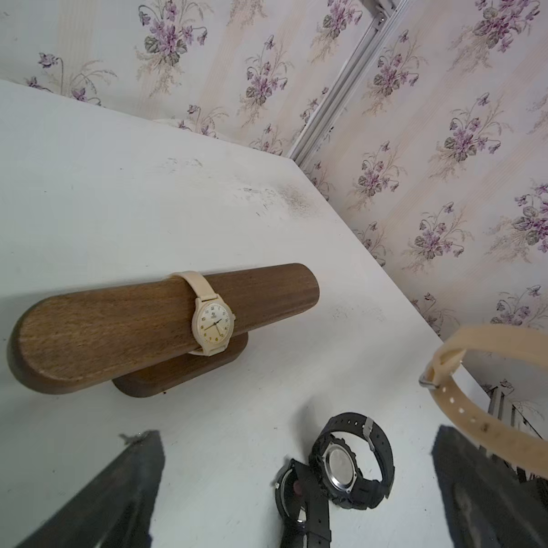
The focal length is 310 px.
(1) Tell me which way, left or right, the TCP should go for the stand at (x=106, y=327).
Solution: Left
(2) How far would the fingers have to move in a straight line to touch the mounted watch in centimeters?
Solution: 13.9 centimetres
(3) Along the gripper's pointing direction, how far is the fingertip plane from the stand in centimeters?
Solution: 8.1 centimetres
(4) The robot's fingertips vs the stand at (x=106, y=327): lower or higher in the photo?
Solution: Lower
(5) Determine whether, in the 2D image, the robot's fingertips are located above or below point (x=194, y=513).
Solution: Above
